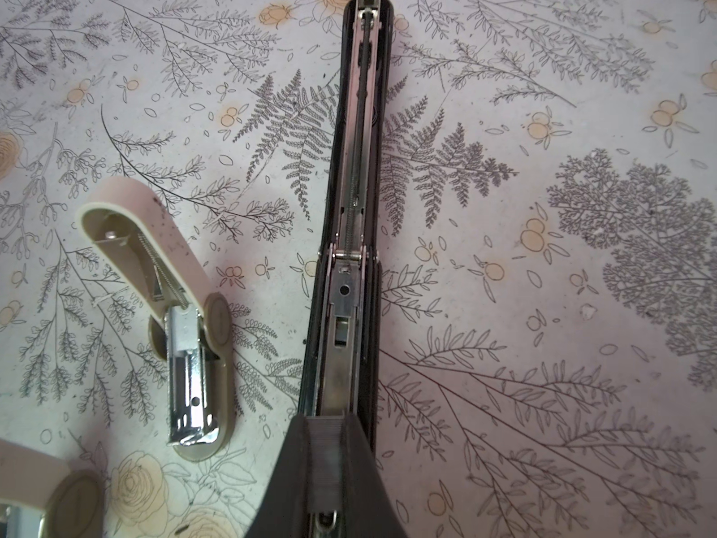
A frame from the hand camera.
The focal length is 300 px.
(1) Distance between the surface at [79, 518] and the surface at [474, 307] please
(A) 7.5 inches
(B) 14.6 inches
(C) 3.8 inches
(D) 28.4 inches
Solution: A
(2) From where this photo was taken, how far away is the surface at [79, 518]?
(A) 4.5 inches
(B) 2.8 inches
Solution: A
(3) Checking: how far is the surface at [3, 158] from my camera right now?
(A) 4.6 inches
(B) 6.8 inches
Solution: B
(4) delta depth the surface at [208, 160] vs the surface at [165, 384]?
(A) 0.4 inches
(B) 1.3 inches
(C) 2.4 inches
(D) 0.7 inches
Solution: B
(5) Depth to the surface at [474, 307], please.
(A) 5.9 inches
(B) 10.5 inches
Solution: A
(6) From the camera, how far is the surface at [140, 214]?
(A) 6.5 inches
(B) 3.5 inches
Solution: B
